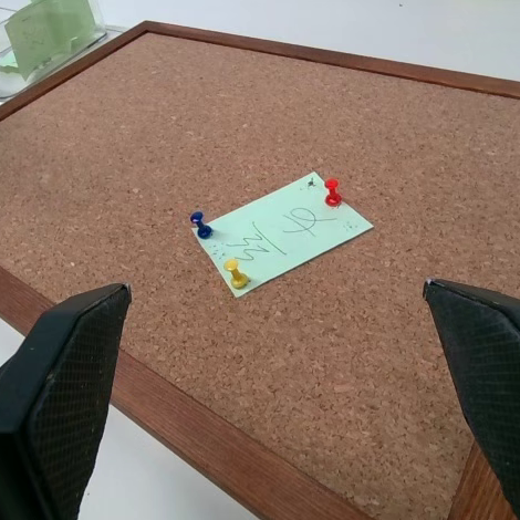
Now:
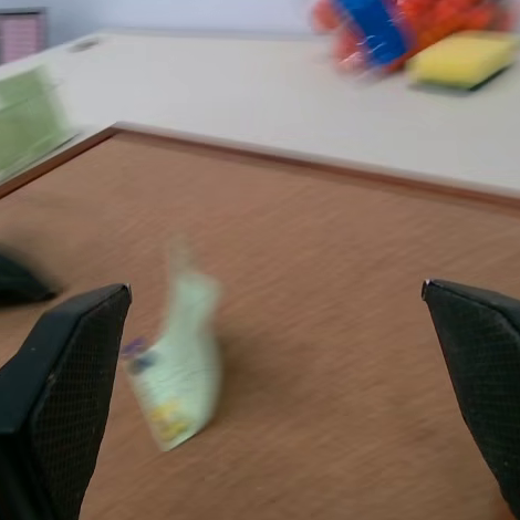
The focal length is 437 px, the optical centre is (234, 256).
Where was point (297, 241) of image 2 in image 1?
[334, 133]
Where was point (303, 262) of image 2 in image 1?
[341, 152]
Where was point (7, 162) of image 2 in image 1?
[40, 60]
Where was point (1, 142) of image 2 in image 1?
[34, 39]
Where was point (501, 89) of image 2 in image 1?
out of view
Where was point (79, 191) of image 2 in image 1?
[117, 89]
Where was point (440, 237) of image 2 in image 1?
[473, 129]
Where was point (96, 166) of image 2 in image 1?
[131, 64]
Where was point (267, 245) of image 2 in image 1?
[305, 136]
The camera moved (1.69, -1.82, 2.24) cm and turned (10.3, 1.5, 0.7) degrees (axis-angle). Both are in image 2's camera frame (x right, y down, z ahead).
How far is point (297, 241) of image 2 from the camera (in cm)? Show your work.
Same point in image 1: (334, 133)
Lens distortion: small
With the camera's turn undone = (334, 133) rotated by (-10.3, -1.5, -0.7) degrees = (318, 214)
Disparity in y = 214 - 241 = -27 px
Pixels from centre = 214 - 256 = -42 px
Depth = (focal length * move down - pixels from centre * move ahead) / disparity = (437 * (-1.82) - (-42) * 2.24) / (-27) = (-795.34 - (-94.08)) / (-27) = -701.26 / (-27) = 26.0 cm
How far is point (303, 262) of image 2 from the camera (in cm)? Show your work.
Same point in image 1: (341, 152)
Lens distortion: small
With the camera's turn undone = (341, 152) rotated by (-10.3, -1.5, -0.7) degrees = (326, 232)
Disparity in y = 232 - 262 = -30 px
Pixels from centre = 232 - 256 = -24 px
Depth = (focal length * move down - pixels from centre * move ahead) / disparity = (437 * (-1.82) - (-24) * 2.24) / (-30) = (-795.34 - (-53.76)) / (-30) = -741.58 / (-30) = 24.7 cm
